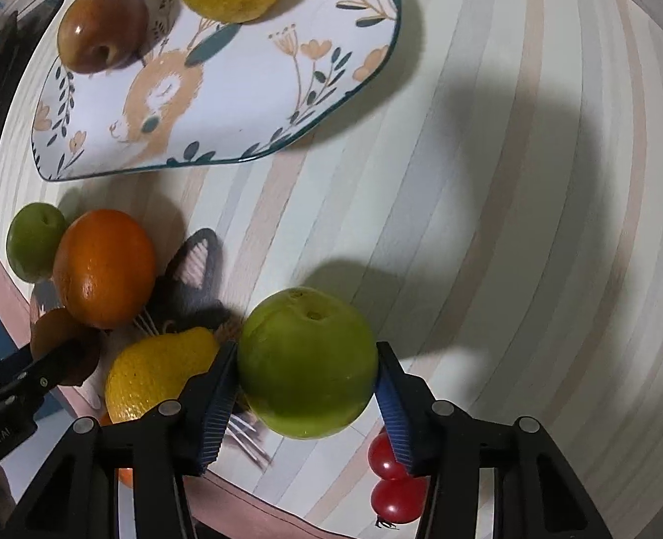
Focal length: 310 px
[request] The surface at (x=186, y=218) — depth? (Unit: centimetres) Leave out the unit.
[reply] 14.6
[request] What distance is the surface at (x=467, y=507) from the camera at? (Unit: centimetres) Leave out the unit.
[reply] 4.2
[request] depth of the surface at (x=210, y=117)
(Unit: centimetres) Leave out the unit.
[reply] 12.9
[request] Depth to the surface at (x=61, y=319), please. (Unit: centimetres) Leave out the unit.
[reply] 13.3
